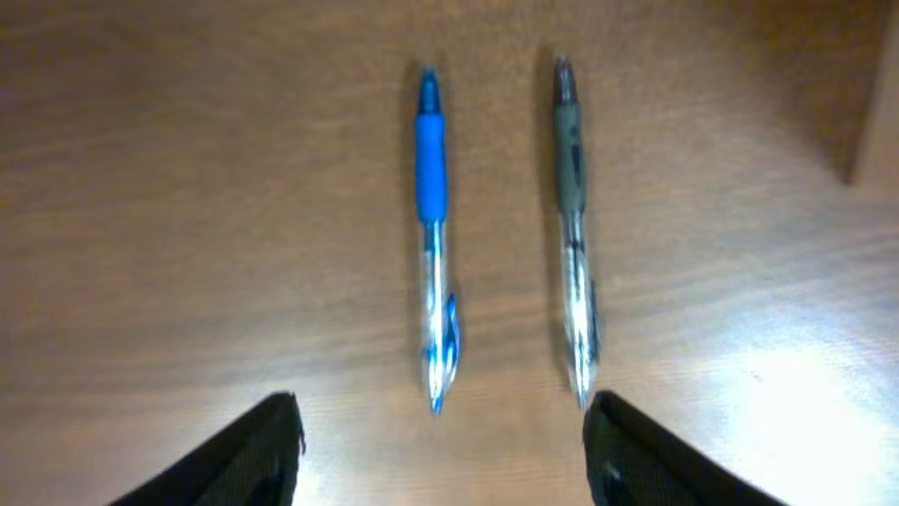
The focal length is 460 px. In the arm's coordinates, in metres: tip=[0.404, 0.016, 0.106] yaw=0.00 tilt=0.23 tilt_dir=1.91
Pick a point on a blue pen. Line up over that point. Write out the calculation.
Blue pen: pixel (441, 339)
Where the gripper would land: (467, 274)
Error right in the picture ≈ -0.011 m
Error up in the picture ≈ -0.028 m
Picture right, in the arm's axes = (cos(yaw), sin(yaw)) = (cos(0.00), sin(0.00)) = (1.000, 0.000)
Picture up, in the arm's axes = (-sin(yaw), cos(yaw)) = (0.000, 1.000)
Move = error right · picture right + error up · picture up = -0.011 · (1.000, 0.000) + (-0.028) · (0.000, 1.000) = (-0.011, -0.028) m
New position = tip + move = (0.404, 0.016) + (-0.011, -0.028) = (0.393, -0.012) m
Length of the move = √((-0.011)² + (-0.028)²) = 0.030 m
Lined up before the move (within 0.02 m)? 0.030 ≥ 0.02, so no
